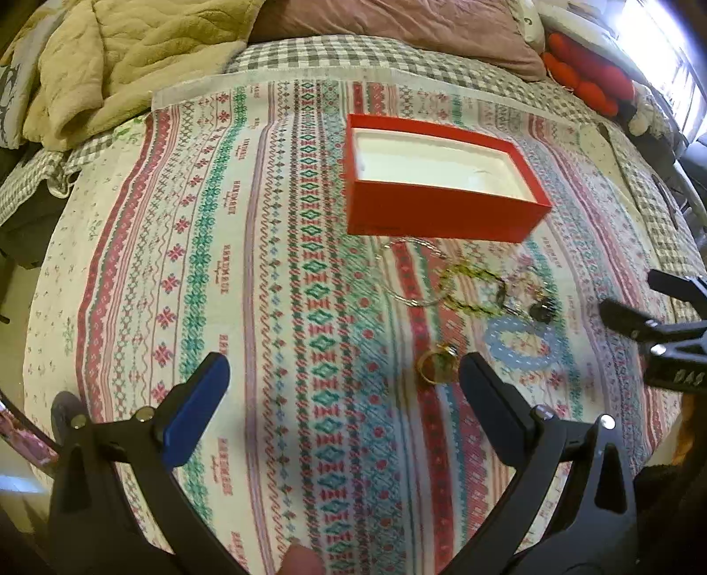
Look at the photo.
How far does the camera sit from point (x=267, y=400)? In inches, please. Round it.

6 inches

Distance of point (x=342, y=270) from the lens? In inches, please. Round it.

8 inches

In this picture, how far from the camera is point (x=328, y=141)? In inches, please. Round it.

10 inches

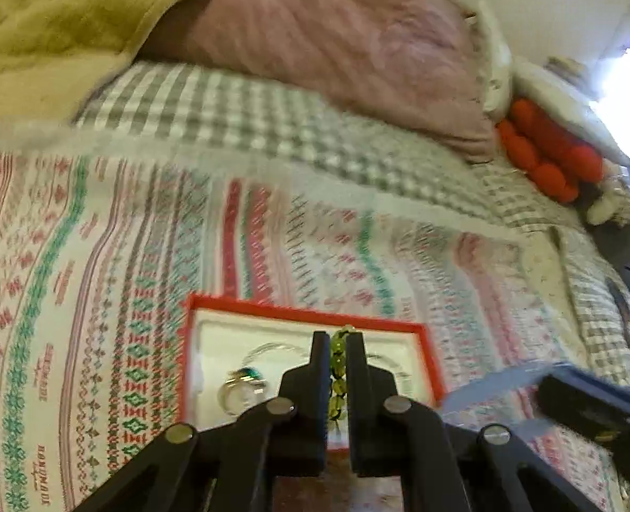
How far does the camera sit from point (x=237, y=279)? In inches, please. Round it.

10 inches

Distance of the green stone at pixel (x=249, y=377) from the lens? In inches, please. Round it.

7 inches

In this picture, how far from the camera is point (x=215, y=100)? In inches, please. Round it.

14 inches

